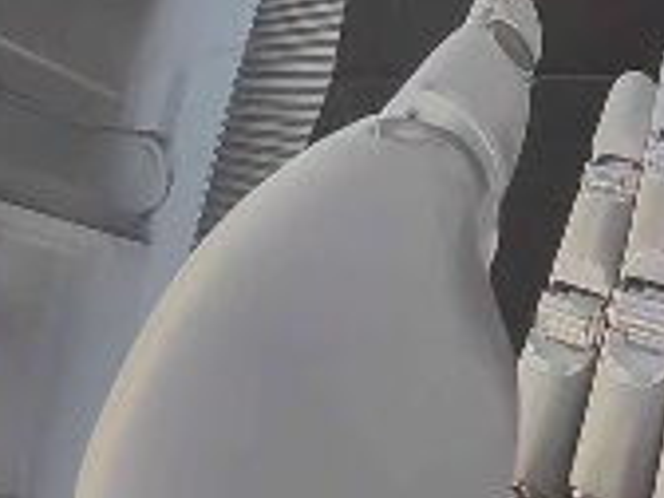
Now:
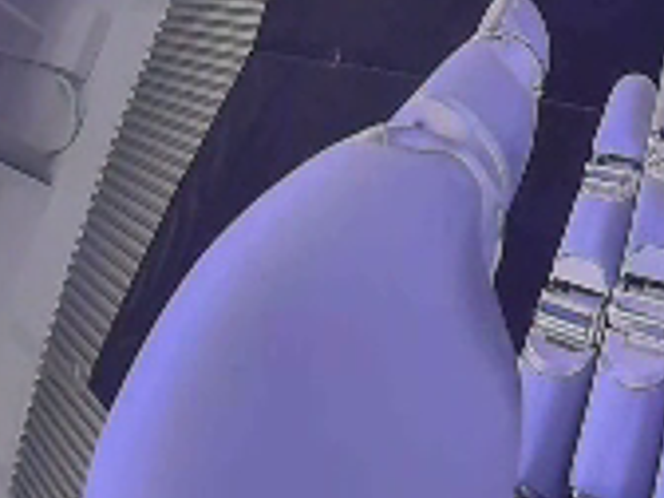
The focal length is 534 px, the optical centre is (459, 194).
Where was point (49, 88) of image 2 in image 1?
[136, 152]
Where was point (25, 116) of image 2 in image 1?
[116, 182]
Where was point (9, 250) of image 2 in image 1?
[115, 314]
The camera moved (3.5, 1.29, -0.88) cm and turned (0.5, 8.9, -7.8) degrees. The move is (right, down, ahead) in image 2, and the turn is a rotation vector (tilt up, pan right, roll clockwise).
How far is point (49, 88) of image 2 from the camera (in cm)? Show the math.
In image 1: (136, 152)
Lens distortion: too large to triangulate
Depth by eye ≈ 145.6 cm
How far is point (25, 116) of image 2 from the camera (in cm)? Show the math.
In image 1: (116, 182)
Lens distortion: too large to triangulate
Depth by eye ≈ 144.5 cm
